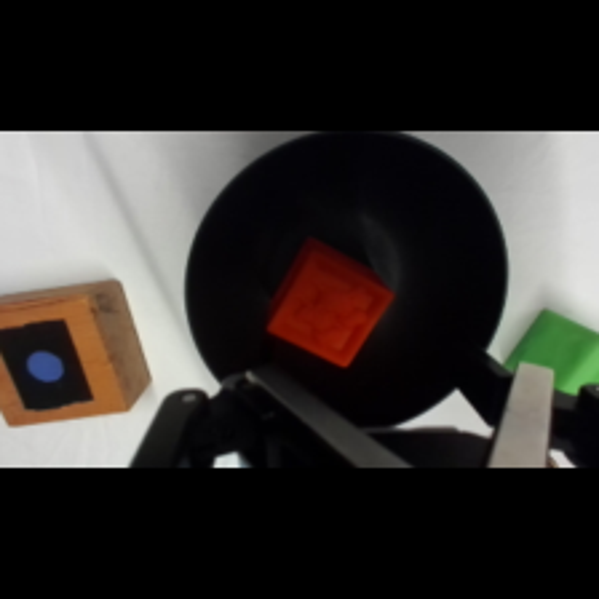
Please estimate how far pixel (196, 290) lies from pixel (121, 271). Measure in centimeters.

9.2 centimeters

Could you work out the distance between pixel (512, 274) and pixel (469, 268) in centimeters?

7.0 centimeters

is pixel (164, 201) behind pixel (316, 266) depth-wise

yep

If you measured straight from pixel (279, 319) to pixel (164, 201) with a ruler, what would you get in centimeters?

11.5 centimeters

